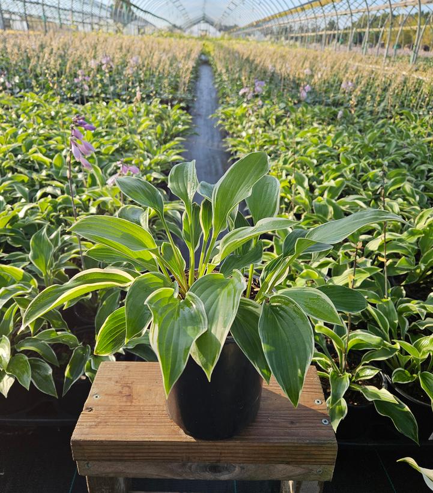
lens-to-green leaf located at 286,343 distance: 32.9 inches
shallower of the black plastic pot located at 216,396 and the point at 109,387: the black plastic pot located at 216,396
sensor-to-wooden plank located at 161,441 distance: 37.0 inches
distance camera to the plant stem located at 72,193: 59.6 inches
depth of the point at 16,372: 50.9 inches
